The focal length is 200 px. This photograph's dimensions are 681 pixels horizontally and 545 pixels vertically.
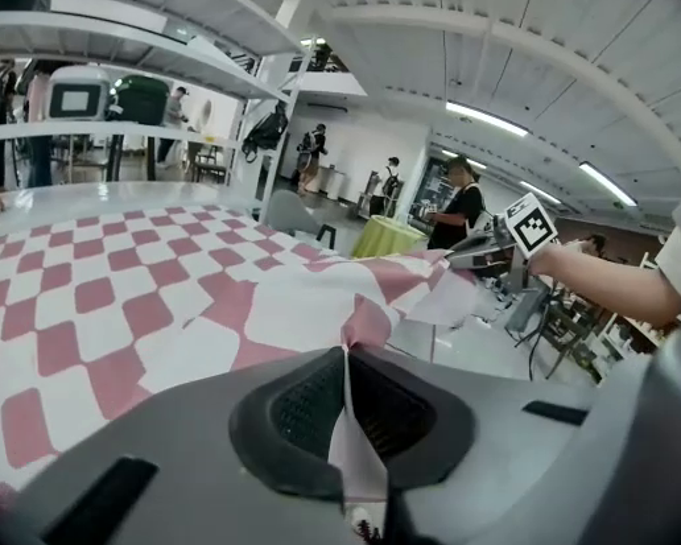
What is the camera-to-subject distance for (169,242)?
38.8 centimetres

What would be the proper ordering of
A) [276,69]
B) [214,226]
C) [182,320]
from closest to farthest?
[182,320] < [214,226] < [276,69]

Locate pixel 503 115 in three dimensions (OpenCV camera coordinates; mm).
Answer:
(2594, -2399, 2014)

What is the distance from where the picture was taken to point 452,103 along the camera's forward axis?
1.932 metres

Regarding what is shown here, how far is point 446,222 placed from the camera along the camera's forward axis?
1.438 meters

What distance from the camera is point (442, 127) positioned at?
11.920 ft

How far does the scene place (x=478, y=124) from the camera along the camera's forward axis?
2.799m

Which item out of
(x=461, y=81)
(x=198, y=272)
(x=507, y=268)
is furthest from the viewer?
(x=461, y=81)

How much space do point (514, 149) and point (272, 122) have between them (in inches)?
191.24

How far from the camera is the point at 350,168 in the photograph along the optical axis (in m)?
4.552

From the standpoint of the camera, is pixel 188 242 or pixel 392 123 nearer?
pixel 188 242

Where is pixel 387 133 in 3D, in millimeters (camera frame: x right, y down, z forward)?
(1115, -3259, 3970)

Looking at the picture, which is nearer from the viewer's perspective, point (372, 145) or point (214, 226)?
point (214, 226)

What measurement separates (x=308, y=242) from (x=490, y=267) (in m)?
1.093

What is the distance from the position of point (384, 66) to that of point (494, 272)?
12.096ft

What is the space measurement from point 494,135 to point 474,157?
1200 mm

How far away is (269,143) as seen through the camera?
1185 millimetres

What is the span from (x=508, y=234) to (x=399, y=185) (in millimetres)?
4729

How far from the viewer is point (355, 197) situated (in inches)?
189.84

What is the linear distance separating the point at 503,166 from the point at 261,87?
5.705 meters

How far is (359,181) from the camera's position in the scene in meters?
4.627

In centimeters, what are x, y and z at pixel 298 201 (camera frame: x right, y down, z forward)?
(-29.4, -49.7, 132.1)

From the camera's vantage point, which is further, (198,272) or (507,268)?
(198,272)
